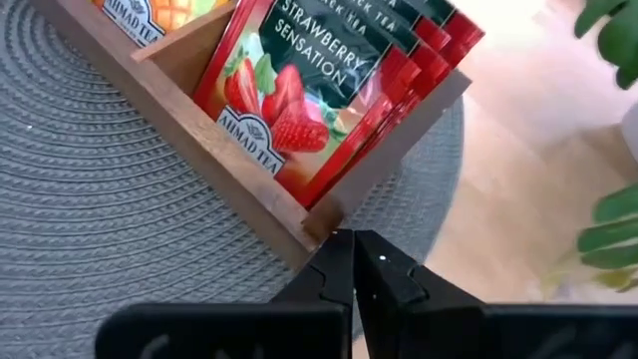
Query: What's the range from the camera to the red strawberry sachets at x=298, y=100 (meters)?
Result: 0.120 m
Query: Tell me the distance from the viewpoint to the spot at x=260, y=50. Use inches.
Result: 4.8 in
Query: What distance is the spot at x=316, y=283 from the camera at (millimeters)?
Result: 66 mm
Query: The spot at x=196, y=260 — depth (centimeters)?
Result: 13.0 cm
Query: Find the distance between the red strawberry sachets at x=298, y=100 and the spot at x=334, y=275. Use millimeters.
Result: 72 mm
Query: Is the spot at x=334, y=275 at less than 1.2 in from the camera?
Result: no
